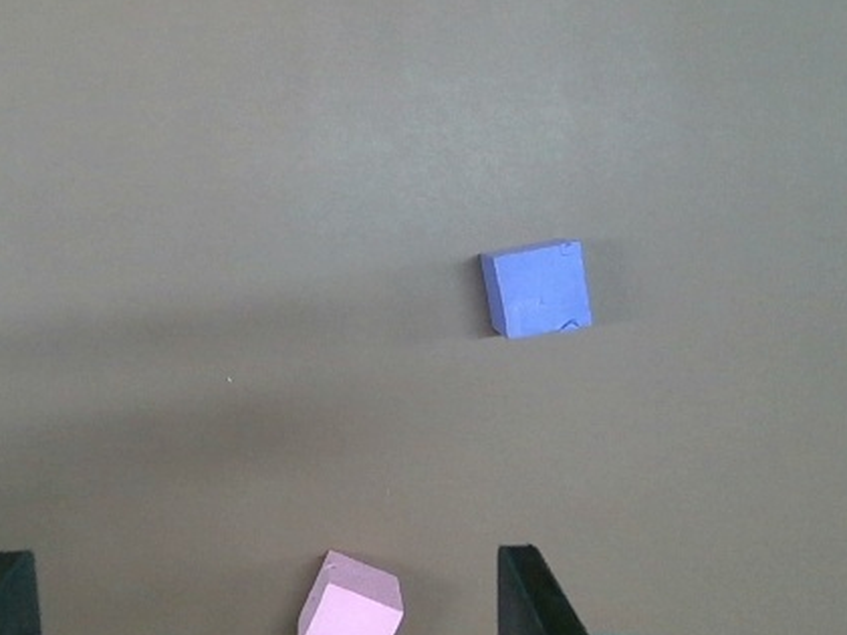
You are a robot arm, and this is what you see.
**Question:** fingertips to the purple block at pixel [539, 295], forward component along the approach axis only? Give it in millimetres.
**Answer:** 378 millimetres

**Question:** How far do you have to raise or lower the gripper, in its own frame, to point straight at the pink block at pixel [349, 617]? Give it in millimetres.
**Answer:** 233 millimetres down

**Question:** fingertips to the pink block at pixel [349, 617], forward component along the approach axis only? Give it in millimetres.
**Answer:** 371 millimetres

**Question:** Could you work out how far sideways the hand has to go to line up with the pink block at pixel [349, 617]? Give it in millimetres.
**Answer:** 35 millimetres right

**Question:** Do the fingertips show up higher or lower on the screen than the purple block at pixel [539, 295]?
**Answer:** lower

